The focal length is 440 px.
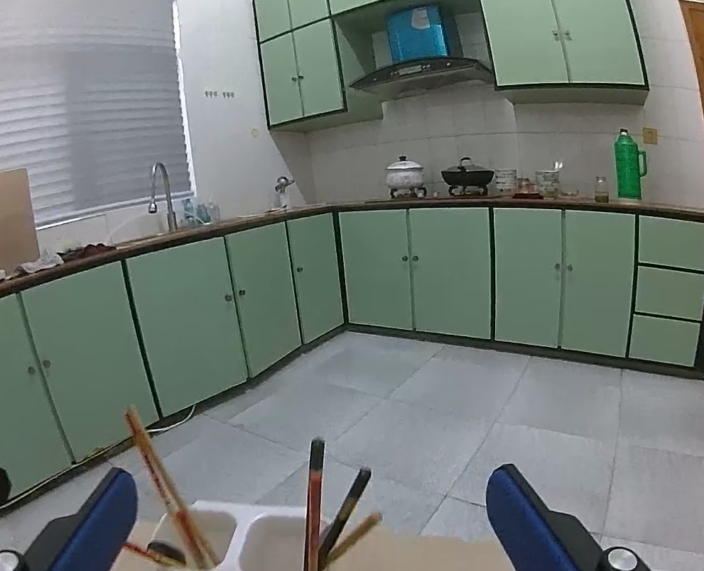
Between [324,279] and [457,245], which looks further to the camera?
[324,279]

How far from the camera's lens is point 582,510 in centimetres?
98.7

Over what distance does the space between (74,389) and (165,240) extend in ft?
2.20

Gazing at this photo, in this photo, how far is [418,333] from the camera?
8.005 ft

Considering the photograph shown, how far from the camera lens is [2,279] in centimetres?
118.3

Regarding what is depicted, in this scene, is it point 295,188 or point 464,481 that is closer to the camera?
point 464,481

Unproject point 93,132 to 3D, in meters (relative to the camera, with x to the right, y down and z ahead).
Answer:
(-1.238, -0.806, 1.790)

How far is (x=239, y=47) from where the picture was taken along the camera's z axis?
2.53m

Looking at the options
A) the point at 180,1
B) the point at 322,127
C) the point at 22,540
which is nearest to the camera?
the point at 22,540

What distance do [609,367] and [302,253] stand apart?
5.512ft

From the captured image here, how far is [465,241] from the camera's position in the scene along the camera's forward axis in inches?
84.56

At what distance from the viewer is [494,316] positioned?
215.1 centimetres

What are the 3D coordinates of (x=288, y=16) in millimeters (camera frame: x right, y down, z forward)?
(-366, -1790, 2458)

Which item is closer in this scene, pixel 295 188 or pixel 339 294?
pixel 339 294

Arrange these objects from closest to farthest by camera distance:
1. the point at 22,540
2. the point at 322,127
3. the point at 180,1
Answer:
the point at 22,540 < the point at 180,1 < the point at 322,127

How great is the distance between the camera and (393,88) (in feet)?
7.90

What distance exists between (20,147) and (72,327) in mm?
964

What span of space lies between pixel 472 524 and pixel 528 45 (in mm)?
2043

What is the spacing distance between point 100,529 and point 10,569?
0.094 ft

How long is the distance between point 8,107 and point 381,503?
7.237 ft

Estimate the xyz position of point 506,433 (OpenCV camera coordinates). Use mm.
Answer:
(563, 511, 1434)

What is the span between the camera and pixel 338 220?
2547 millimetres

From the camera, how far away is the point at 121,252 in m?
1.45
